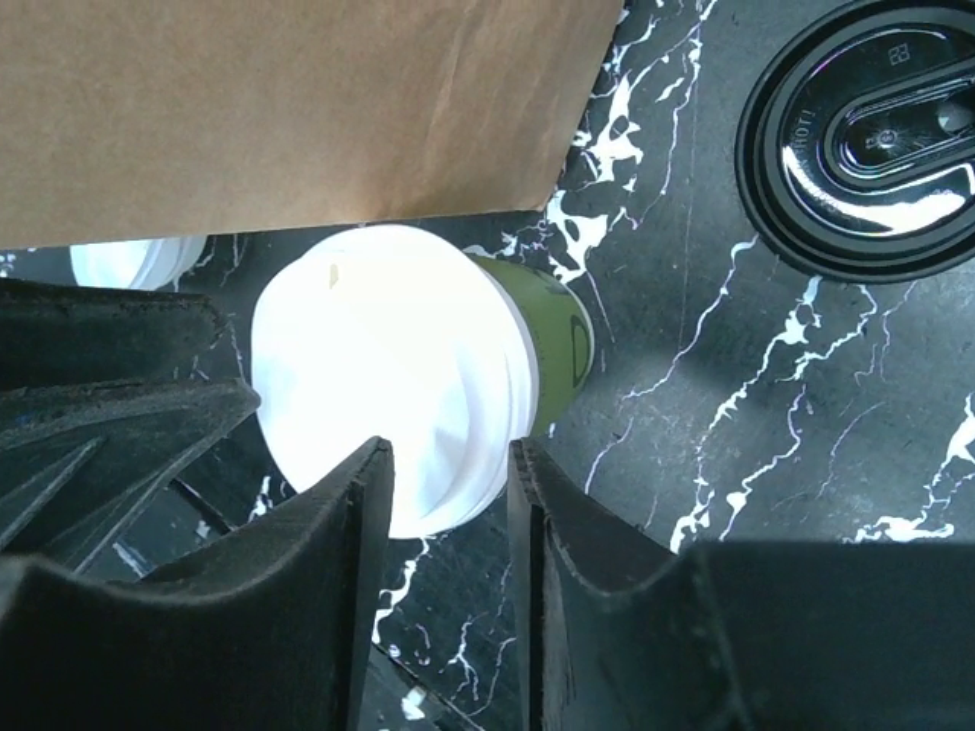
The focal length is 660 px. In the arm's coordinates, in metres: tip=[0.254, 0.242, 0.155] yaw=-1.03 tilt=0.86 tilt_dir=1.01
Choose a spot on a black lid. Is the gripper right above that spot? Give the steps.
Black lid: pixel (902, 130)
Spot straight below the gripper: (486, 431)
Offset right in the picture ≈ 0.094 m
Offset up in the picture ≈ 0.083 m
Picture right, in the arm's axes = (cos(yaw), sin(yaw)) = (cos(-1.03), sin(-1.03)) = (0.515, -0.857)
Picture up, in the arm's axes = (-sin(yaw), cos(yaw)) = (0.857, 0.515)
Move = offset right · picture right + offset up · picture up = 0.094 · (0.515, -0.857) + 0.083 · (0.857, 0.515) = (0.120, -0.038) m
New position = tip + move = (0.254, 0.242) + (0.120, -0.038) = (0.374, 0.204) m
Length of the move = √(0.120² + (-0.038)²) = 0.126 m
Lined up (within 0.02 m)? 0.126 ≥ 0.02, so no
